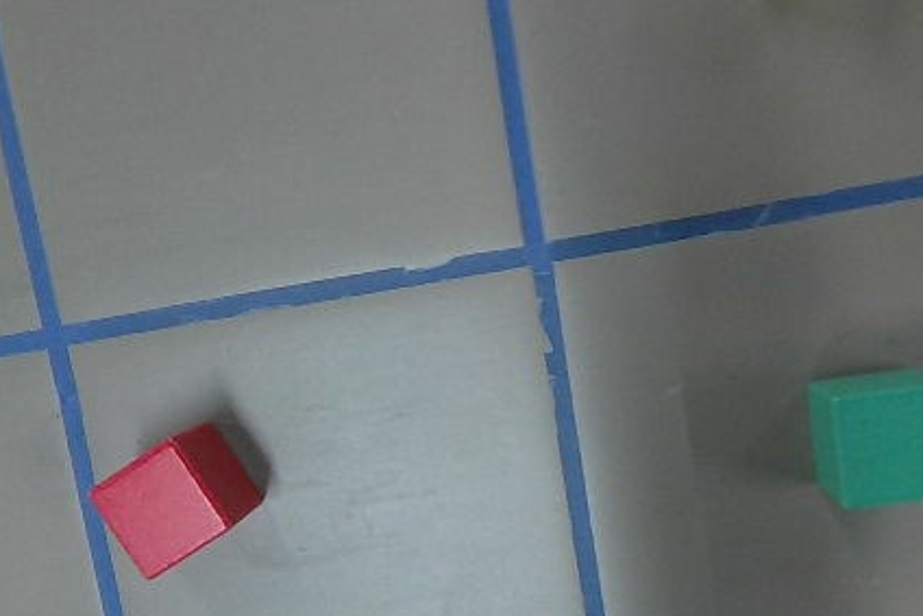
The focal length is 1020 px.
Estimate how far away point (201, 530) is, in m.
0.449
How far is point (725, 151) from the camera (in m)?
0.453
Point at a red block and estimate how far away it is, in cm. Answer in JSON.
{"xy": [183, 493], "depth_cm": 44.7}
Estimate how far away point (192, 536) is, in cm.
44.9
